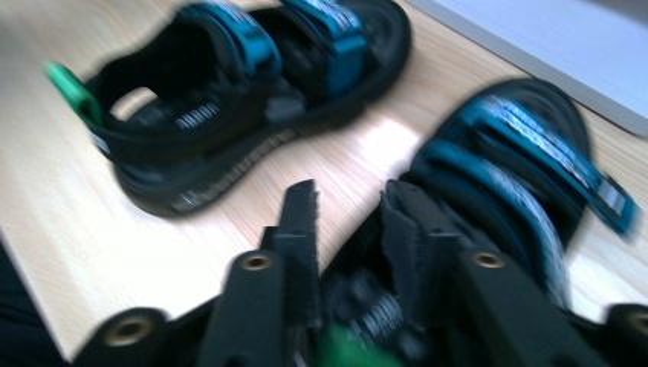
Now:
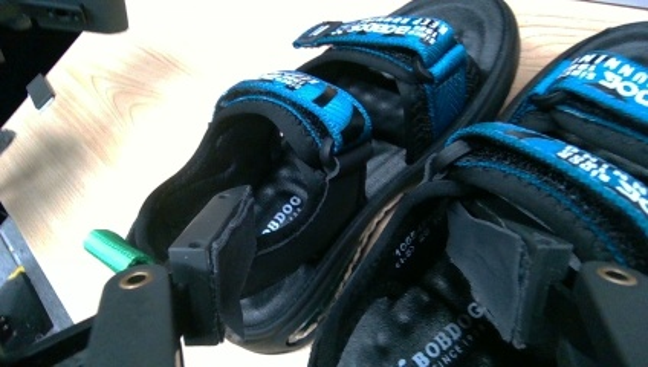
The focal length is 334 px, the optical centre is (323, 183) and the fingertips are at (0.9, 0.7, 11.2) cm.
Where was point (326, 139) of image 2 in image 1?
[244, 64]
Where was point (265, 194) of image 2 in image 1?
[192, 96]
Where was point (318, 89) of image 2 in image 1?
[251, 27]
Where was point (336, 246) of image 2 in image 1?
[229, 147]
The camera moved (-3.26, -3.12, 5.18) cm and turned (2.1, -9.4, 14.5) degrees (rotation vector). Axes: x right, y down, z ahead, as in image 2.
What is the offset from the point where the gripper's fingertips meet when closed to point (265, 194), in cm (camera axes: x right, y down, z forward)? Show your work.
Match in image 1: (192, 96)
Lens distortion: small
Without the rotation = (192, 96) rotated by (-2.1, 9.4, -14.5) degrees = (237, 140)
Parallax in y = 140 - 194 = -54 px
Pixels from centre = 140 - 183 = -43 px
Depth = (focal length × move down - pixels from centre × move ahead) / parallax = (334 × (-3.12) - (-43) × 5.18) / (-54) = (-1042.08 - (-222.74)) / (-54) = -819.34 / (-54) = 15.2 cm
Right of the camera = (x - centre x) × depth / focal length = (265 - 323) × 15.2 / 334 = -2.6 cm
Down from the camera = (y - centre y) × depth / focal length = (194 - 183) × 15.2 / 334 = 0.5 cm
Offset = (right, down, depth) - fingertips = (-2.6, 0.5, 15.2) - (0.9, 0.7, 11.2) = (-3.5, -0.2, 4.0) cm
If I closed now, would that point be between the fingertips? no
